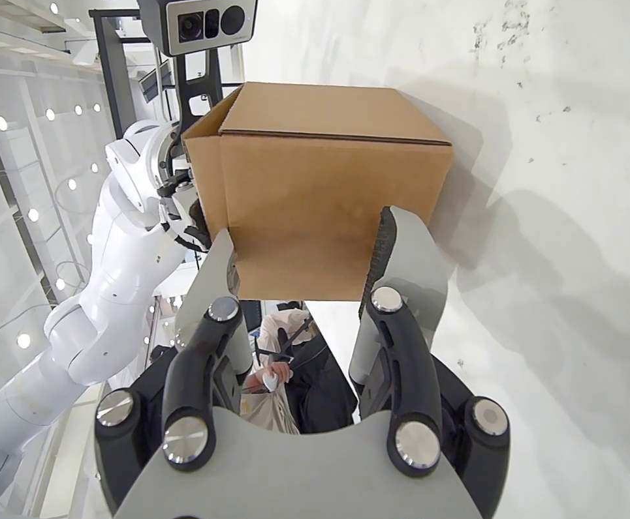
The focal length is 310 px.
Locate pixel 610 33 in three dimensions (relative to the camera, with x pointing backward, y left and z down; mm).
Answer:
(-65, -74, -56)

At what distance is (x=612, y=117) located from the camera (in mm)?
71

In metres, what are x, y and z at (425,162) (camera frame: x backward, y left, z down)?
(-0.105, -0.037, -0.034)

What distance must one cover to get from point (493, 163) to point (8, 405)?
59.5 centimetres

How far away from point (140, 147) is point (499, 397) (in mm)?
320

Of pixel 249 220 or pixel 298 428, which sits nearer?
pixel 249 220

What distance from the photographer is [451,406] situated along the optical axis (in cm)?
7.9

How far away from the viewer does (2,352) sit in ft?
12.281

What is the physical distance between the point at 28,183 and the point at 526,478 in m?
5.697

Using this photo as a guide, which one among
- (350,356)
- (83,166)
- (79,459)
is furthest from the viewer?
(83,166)

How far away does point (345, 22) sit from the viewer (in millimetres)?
187

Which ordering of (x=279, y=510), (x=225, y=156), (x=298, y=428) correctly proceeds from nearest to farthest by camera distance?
(x=279, y=510)
(x=225, y=156)
(x=298, y=428)

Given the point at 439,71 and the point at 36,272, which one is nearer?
the point at 439,71

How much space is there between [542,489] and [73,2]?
6.304 meters

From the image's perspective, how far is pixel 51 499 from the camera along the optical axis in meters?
3.907

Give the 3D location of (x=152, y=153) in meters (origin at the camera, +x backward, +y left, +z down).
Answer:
(-0.256, 0.140, -0.090)

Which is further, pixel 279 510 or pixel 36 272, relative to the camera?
pixel 36 272

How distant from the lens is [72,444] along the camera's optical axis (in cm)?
428.4

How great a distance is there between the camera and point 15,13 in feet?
10.543

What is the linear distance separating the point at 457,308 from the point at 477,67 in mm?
102

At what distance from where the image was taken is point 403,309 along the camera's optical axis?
0.281 feet

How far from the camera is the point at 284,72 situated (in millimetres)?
325

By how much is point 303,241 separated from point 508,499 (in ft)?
0.468
